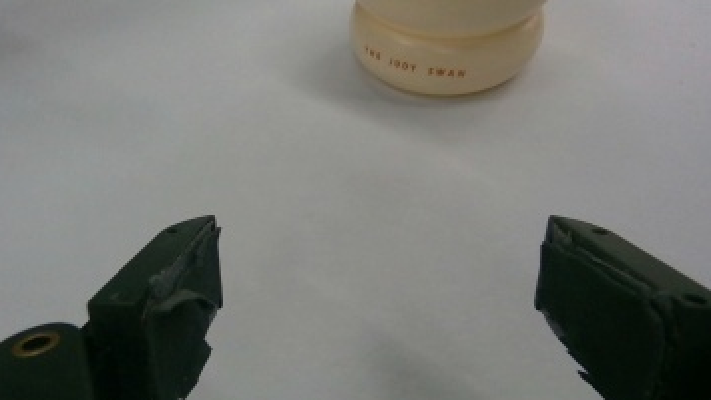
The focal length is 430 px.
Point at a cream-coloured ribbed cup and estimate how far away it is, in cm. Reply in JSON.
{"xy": [445, 38], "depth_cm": 19.9}
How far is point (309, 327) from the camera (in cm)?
16.0
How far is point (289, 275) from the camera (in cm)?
17.3
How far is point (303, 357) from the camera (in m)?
0.153
